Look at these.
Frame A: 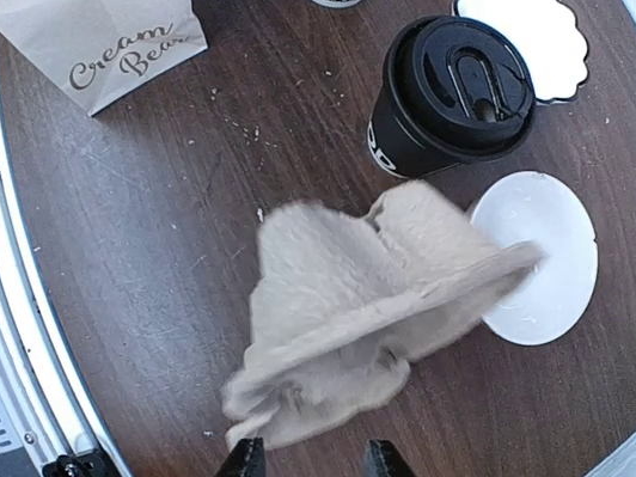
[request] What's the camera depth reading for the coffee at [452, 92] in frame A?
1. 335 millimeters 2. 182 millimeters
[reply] 2
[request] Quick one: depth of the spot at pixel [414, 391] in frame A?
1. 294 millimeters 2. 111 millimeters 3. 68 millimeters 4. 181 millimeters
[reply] 1
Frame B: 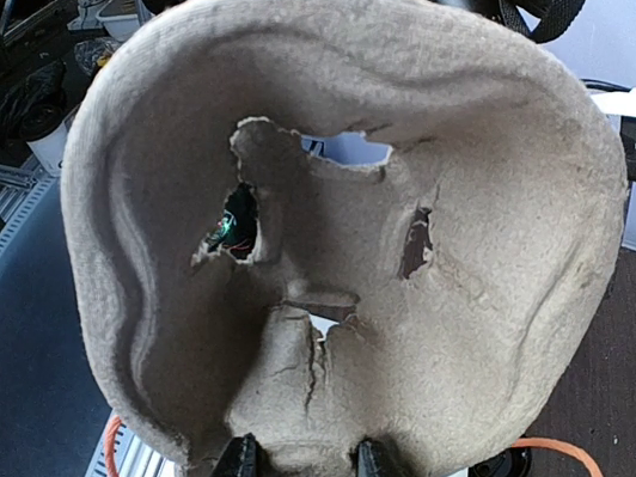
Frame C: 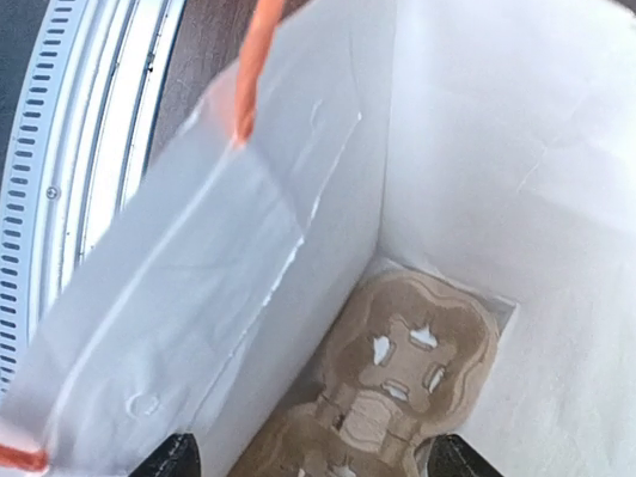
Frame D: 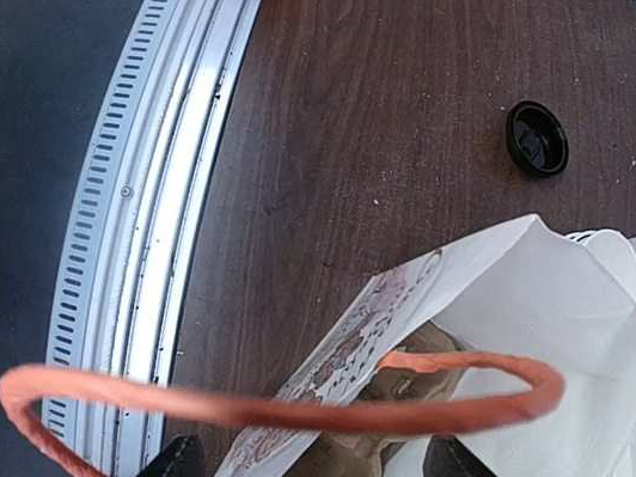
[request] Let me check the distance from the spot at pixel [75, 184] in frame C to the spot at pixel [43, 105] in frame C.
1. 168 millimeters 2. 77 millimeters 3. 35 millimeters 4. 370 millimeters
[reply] 2
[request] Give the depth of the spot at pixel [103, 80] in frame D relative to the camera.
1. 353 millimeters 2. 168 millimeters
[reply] 1
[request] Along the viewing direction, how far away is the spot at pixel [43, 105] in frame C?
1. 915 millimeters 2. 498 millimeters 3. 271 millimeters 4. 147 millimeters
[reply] 3
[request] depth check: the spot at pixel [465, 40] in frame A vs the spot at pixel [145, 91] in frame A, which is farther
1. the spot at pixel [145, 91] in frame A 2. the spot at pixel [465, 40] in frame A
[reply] 1
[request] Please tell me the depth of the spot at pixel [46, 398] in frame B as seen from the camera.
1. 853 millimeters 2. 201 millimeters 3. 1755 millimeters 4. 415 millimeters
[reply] 4
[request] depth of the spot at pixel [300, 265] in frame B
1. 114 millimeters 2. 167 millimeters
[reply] 1
